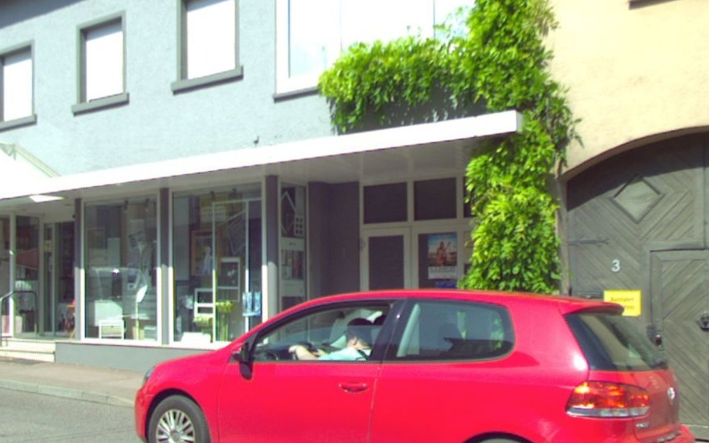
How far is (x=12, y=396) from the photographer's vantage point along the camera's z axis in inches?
424

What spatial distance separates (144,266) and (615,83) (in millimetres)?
7738

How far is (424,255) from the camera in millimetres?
11606

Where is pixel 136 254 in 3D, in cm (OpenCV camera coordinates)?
(-372, 54, 1329)

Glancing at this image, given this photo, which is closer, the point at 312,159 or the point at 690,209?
the point at 690,209

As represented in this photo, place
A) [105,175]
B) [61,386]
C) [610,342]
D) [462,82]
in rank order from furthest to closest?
1. [105,175]
2. [61,386]
3. [462,82]
4. [610,342]

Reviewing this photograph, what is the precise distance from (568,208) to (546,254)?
66 centimetres

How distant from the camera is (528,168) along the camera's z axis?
881 centimetres

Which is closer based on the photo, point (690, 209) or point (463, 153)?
point (690, 209)

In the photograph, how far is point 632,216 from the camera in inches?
347

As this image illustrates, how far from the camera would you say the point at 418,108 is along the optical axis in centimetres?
994

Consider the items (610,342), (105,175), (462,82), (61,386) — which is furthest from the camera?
(105,175)

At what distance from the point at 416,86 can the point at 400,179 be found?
96.0 inches

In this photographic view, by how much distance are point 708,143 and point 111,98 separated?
8.87 m

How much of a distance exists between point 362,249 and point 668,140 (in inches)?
183

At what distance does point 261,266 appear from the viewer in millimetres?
11197

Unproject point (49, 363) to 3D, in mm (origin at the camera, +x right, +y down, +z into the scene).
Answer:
(-5304, 2389, 13255)

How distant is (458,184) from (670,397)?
6.91m

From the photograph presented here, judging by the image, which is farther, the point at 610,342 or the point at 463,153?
the point at 463,153

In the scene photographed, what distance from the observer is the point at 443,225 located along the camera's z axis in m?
11.4

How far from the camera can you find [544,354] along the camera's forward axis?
4.66 m

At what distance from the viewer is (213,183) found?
38.4ft

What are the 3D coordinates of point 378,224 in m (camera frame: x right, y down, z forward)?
(0.31, 0.05, 11.93)
